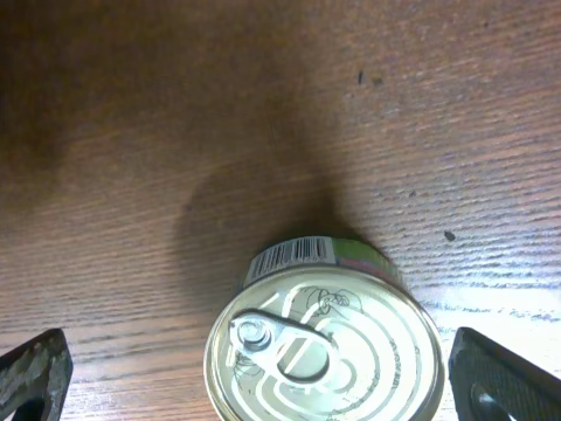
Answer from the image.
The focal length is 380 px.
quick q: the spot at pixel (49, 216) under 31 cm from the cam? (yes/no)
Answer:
Yes.
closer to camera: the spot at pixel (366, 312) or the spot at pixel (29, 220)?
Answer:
spot at pixel (366, 312)
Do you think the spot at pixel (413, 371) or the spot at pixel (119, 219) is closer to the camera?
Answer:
spot at pixel (413, 371)
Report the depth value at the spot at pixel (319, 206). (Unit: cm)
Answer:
14.1
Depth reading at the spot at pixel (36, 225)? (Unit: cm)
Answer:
15.4
